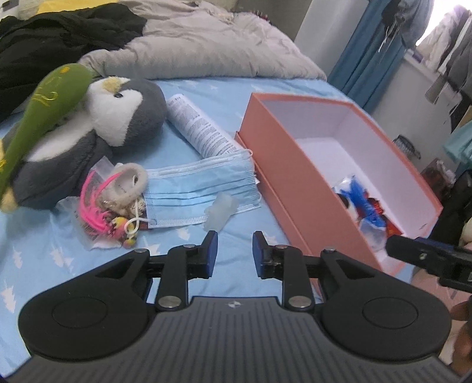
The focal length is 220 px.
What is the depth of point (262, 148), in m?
0.347
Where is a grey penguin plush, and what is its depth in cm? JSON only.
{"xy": [97, 133], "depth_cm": 26.6}
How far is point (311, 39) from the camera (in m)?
1.589
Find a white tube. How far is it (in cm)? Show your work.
Pixel: (198, 127)
Edge pixels: (189, 143), (211, 118)
Apparent size = sqrt((211 - 189)^2 + (143 - 118)^2) = 33 px
Physical size ≈ 5.7 cm
Depth = focal length * physical size / apparent size = 220 * 5.7 / 33 = 38.0 cm
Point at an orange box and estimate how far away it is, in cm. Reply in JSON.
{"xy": [283, 165], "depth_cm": 30.7}
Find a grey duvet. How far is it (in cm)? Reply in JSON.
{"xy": [201, 44], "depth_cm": 49.9}
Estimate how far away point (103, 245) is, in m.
0.239
